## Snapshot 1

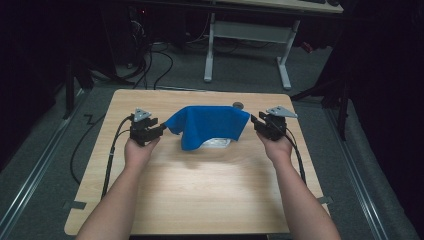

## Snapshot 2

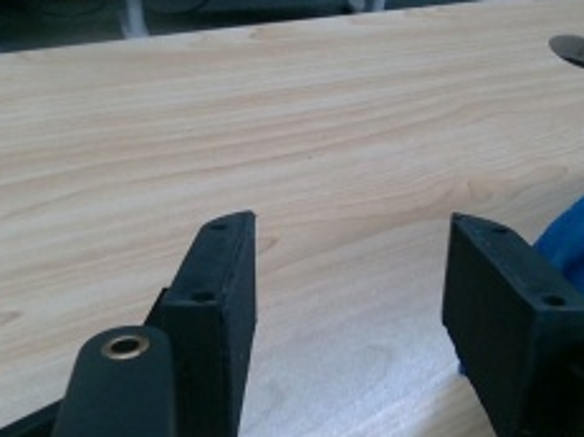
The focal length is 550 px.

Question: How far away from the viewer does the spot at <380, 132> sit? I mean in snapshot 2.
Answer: 0.288 m

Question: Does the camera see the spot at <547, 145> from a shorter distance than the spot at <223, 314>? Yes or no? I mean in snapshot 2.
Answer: no

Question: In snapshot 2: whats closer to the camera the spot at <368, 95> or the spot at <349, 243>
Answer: the spot at <349, 243>

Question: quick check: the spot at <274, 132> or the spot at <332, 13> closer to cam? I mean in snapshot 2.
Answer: the spot at <274, 132>

